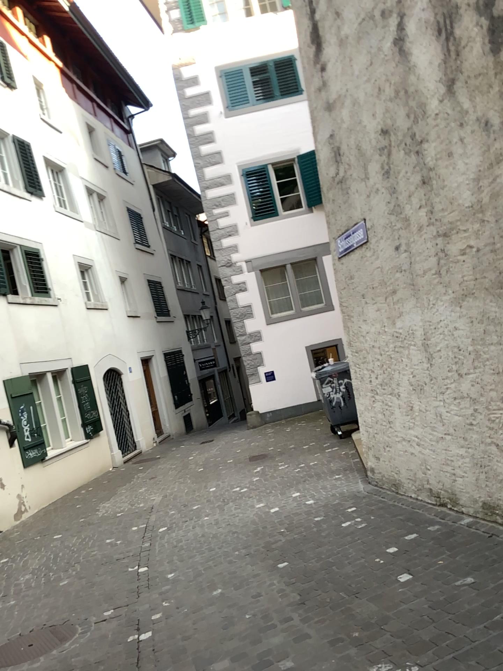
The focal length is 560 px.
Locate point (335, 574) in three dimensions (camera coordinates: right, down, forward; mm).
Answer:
(608, 1755, 3973)

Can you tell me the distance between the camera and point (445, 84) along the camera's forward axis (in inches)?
137

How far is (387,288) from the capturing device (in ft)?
16.3

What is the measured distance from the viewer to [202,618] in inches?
158

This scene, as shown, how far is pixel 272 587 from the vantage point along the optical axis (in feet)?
13.6

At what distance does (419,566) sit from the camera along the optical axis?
11.9 ft

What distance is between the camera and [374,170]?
4762 millimetres

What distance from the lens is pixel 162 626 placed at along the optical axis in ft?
13.4

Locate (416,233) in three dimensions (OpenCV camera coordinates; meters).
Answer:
(1.26, -0.72, 4.23)

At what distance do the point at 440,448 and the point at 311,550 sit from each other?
4.44 ft

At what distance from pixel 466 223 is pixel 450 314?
0.70 meters

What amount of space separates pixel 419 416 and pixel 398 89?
261cm

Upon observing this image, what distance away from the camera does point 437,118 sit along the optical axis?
3627 millimetres

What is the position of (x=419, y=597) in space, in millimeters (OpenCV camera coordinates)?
(972, 1550, 3201)

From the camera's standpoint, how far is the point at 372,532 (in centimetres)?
458
